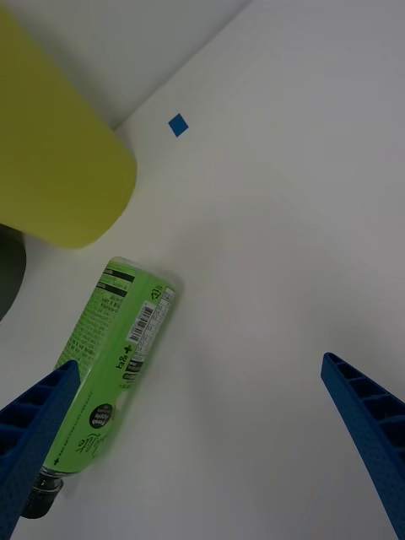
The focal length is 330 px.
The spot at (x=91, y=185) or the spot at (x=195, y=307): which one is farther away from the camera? the spot at (x=91, y=185)
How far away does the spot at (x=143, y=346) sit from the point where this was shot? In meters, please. 0.267 meters
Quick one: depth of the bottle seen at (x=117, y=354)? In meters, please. 0.251 meters
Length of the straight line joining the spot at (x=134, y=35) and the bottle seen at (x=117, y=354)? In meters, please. 0.400 meters
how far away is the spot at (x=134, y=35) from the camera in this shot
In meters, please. 0.416 meters
